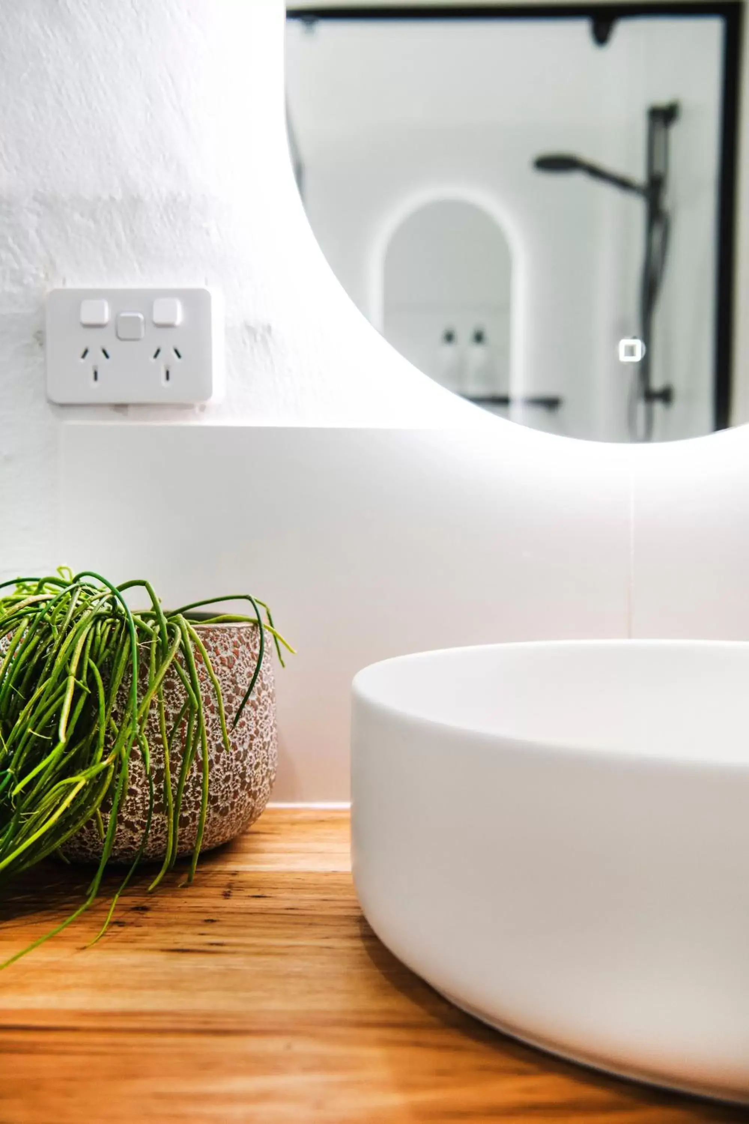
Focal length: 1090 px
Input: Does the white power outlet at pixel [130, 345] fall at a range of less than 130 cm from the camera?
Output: Yep.
